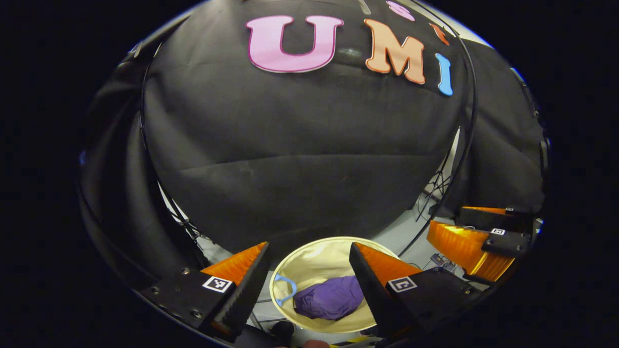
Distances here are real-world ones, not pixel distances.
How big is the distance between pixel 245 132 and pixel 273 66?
23.2 centimetres

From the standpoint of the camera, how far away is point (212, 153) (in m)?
0.41

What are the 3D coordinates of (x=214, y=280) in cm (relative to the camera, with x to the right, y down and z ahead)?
(-5.7, 7.1, 6.2)

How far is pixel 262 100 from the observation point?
0.39 m

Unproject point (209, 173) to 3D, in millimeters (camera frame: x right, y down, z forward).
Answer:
(-306, -1, 424)

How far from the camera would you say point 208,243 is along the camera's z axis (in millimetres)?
848

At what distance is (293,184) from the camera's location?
1.757 ft

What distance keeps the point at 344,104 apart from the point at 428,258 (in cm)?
104.4

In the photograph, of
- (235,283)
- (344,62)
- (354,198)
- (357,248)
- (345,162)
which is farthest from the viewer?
(354,198)

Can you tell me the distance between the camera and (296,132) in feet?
1.53

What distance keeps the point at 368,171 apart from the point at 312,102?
34.8 cm

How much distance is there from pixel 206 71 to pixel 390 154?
27.61 inches

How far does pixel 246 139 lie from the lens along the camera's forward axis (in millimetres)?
435

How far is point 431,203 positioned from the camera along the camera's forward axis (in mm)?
1058

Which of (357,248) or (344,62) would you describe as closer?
(357,248)

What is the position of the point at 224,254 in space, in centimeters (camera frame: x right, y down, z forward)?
(-55.1, 59.0, 80.8)

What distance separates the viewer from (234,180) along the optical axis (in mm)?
464

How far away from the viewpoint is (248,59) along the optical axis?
314 millimetres

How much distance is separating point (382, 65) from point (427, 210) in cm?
120.9

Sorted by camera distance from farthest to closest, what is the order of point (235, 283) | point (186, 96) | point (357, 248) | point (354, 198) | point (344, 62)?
1. point (354, 198)
2. point (344, 62)
3. point (186, 96)
4. point (357, 248)
5. point (235, 283)

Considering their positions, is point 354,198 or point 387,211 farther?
point 387,211

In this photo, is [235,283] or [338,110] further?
[338,110]

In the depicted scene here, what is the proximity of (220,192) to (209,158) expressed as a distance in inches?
5.23
